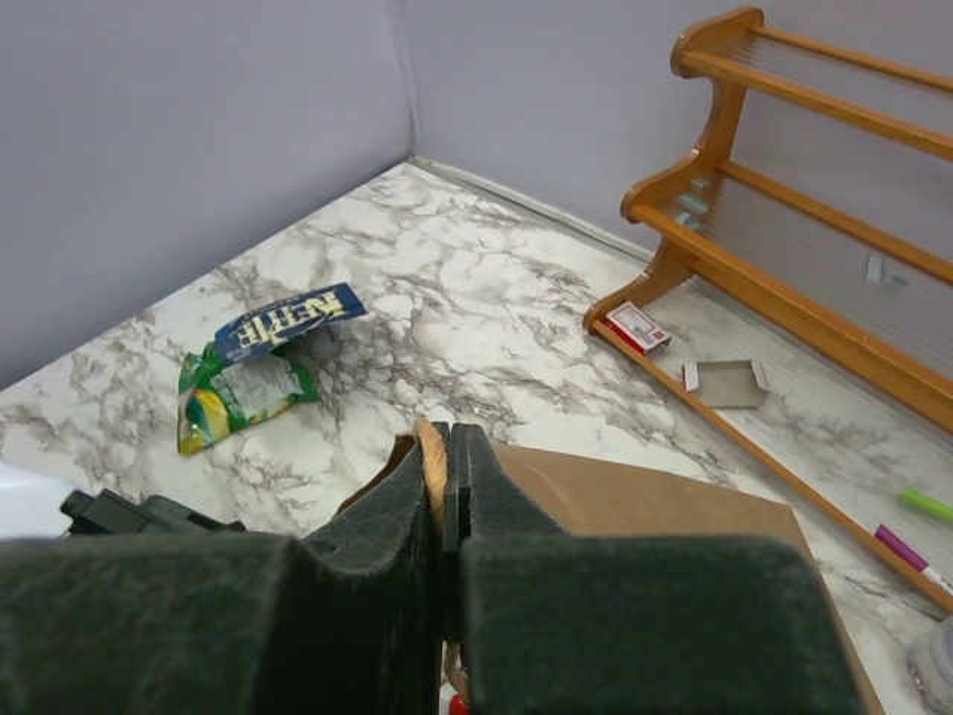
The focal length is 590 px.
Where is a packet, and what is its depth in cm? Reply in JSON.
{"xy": [246, 376], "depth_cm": 62.5}
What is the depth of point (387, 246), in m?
0.830
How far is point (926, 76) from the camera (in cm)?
43.6
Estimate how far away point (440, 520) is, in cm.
8.7
